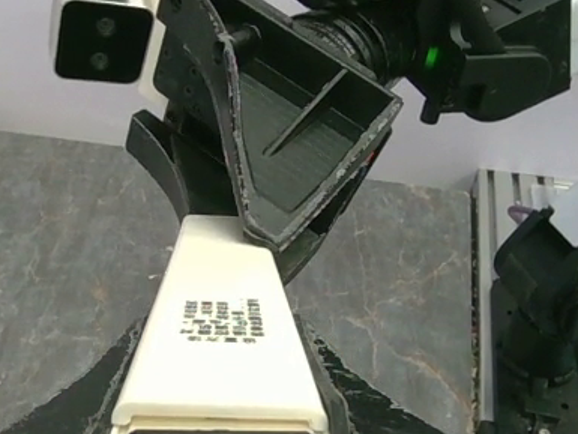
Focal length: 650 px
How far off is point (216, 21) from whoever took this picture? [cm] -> 23.0 centimeters.
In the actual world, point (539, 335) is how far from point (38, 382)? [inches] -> 17.1 inches.
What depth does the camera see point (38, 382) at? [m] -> 0.559 meters.
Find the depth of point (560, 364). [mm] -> 555 millimeters.
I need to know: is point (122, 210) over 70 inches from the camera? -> Nope.
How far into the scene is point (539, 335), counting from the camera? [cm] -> 54.3 centimeters.
